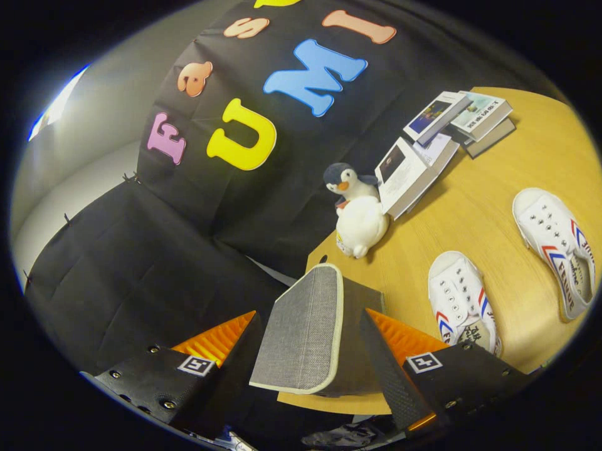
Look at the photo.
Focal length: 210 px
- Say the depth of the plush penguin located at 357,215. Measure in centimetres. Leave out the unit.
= 52.8
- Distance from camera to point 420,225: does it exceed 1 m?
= no
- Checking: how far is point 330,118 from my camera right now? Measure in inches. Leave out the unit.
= 27.7
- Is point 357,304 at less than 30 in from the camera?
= yes
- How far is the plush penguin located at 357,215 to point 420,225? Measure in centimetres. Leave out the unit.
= 16.9
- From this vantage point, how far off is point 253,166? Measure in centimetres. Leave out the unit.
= 90.5
